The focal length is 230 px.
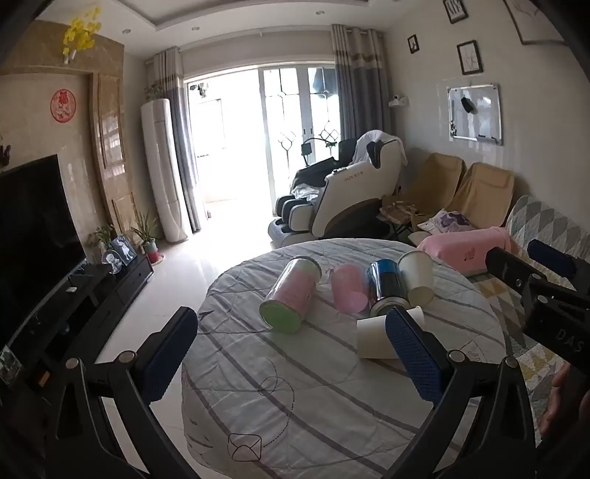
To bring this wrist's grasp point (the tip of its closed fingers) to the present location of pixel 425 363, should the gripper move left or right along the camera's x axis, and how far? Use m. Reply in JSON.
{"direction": "right", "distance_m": 0.051}

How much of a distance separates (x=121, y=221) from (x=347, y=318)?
7.269 ft

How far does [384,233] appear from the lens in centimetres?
210.1

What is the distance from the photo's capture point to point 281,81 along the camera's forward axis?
2.38 metres

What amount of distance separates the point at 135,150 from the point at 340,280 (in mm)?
2677

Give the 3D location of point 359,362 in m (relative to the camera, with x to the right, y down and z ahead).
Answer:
(0.094, 0.161, 0.265)

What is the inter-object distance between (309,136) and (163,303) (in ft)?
8.16

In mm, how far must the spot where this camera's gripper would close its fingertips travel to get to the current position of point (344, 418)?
184

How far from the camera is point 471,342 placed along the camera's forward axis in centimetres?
23.9

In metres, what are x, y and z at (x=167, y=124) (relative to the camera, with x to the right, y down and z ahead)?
(-1.381, -1.332, 2.034)

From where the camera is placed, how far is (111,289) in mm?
1255

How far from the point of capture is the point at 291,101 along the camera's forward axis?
2503 mm

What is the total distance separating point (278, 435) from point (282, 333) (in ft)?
0.55

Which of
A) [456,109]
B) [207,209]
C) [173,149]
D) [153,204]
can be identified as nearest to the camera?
[456,109]

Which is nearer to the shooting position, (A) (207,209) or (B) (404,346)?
(B) (404,346)

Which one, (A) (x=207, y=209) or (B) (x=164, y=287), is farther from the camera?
(A) (x=207, y=209)

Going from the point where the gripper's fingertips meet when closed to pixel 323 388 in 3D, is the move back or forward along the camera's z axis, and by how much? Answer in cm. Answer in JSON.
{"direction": "forward", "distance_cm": 10.6}

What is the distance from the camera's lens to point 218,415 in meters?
0.20

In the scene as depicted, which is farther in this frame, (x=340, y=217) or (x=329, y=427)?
(x=340, y=217)

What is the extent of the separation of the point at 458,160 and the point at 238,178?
2729 millimetres

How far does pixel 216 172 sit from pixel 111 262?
2071 mm

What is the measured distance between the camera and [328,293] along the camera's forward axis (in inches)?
16.18

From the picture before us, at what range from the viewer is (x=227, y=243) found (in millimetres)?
2365

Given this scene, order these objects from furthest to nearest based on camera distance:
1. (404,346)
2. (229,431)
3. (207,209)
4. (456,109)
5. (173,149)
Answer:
(207,209) > (173,149) > (456,109) > (229,431) > (404,346)

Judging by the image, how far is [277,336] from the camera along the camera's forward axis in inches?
12.81

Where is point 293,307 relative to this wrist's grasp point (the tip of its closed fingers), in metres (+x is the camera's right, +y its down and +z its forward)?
(0.005, 0.057, 0.180)

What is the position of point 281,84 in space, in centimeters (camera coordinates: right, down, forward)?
(-10.8, -202.5, 239.3)
